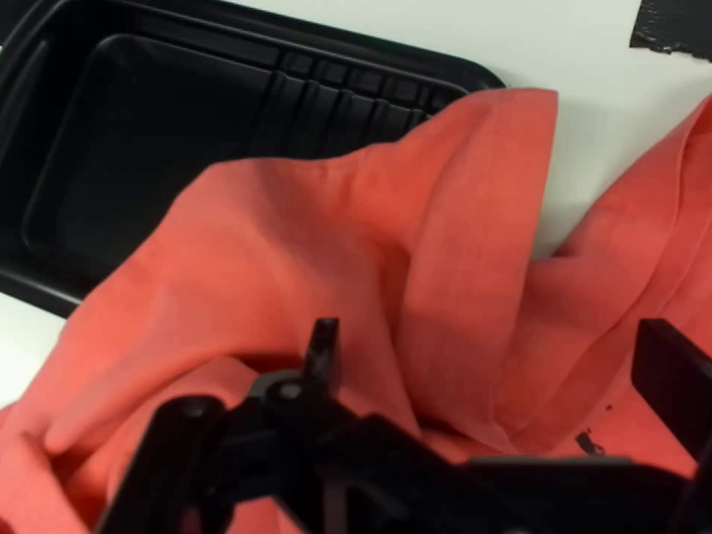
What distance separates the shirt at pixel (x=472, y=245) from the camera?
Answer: 178 millimetres
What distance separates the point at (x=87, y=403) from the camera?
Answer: 201 millimetres
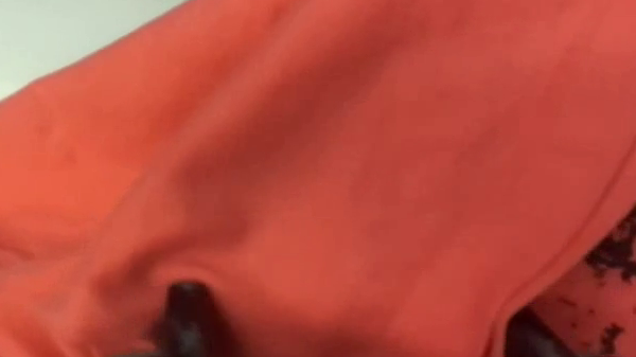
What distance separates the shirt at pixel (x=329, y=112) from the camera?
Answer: 165 millimetres
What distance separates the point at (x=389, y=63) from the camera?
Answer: 168 millimetres
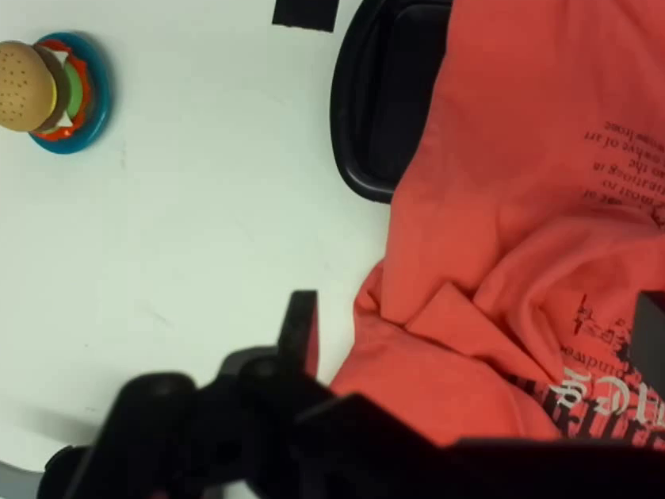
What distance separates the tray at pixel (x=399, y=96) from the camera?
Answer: 405 millimetres
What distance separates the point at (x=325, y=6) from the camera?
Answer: 419 millimetres
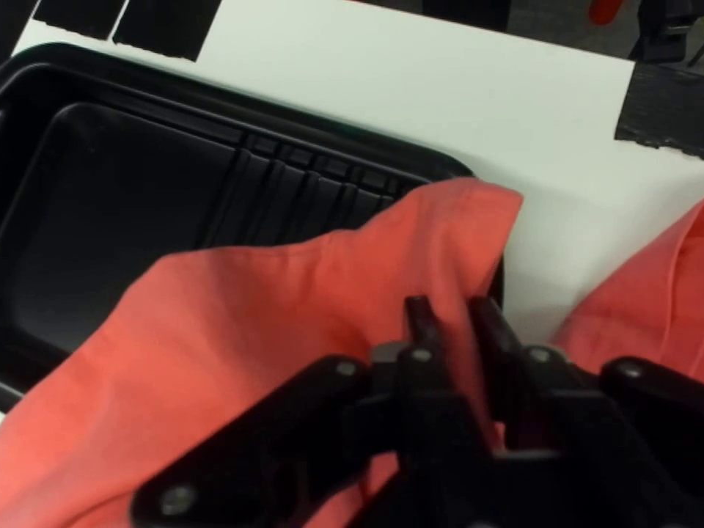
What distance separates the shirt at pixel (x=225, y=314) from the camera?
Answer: 186 millimetres
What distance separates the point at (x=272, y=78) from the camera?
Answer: 249 millimetres
